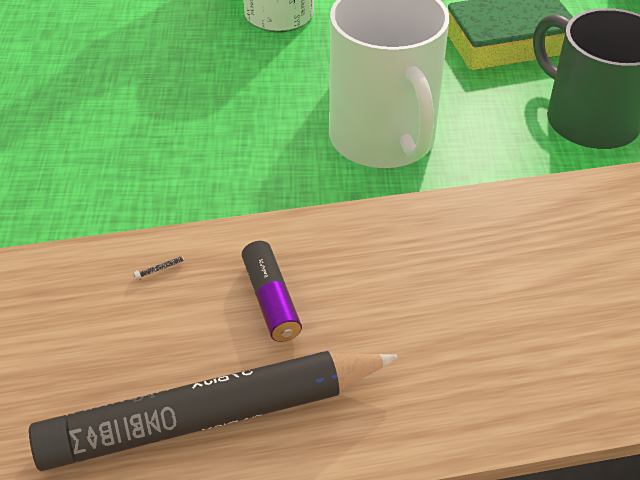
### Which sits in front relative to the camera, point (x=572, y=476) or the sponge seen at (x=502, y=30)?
In this photo, of point (x=572, y=476) and the sponge seen at (x=502, y=30), the one closer to the camera is point (x=572, y=476).

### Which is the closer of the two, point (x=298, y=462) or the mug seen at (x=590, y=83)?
Of the mug seen at (x=590, y=83) and point (x=298, y=462), the one nearer the lens is point (x=298, y=462).

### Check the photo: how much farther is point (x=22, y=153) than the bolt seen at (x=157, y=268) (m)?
Subtracting the depth of the bolt seen at (x=157, y=268) from that of point (x=22, y=153) gives 0.308 m.

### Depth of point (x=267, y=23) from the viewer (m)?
Point (x=267, y=23) lies at roughly 0.842 m from the camera.

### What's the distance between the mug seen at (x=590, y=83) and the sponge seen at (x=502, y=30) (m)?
Going straight from the mug seen at (x=590, y=83) to the sponge seen at (x=502, y=30) covers 0.128 m.

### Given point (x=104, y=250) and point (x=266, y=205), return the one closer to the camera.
Point (x=104, y=250) and point (x=266, y=205) differ in depth, and the closer of them is point (x=104, y=250).

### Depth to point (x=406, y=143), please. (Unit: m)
Point (x=406, y=143) sits 0.697 m from the camera.

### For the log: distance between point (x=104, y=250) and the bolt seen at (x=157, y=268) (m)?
In the real scene, point (x=104, y=250) and the bolt seen at (x=157, y=268) are separated by 0.031 m, point to point.

